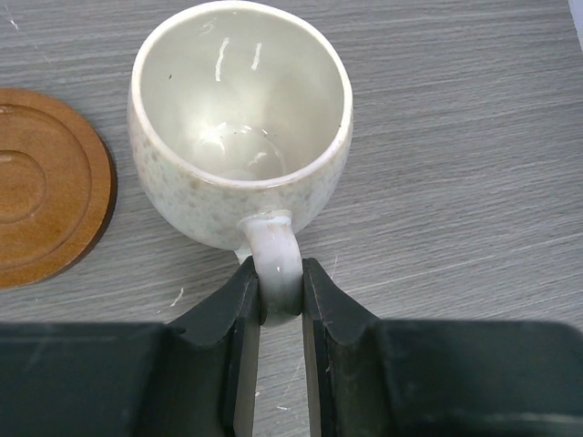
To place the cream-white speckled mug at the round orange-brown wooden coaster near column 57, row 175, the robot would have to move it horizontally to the left in the image.
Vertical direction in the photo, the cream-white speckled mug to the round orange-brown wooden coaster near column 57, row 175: down.
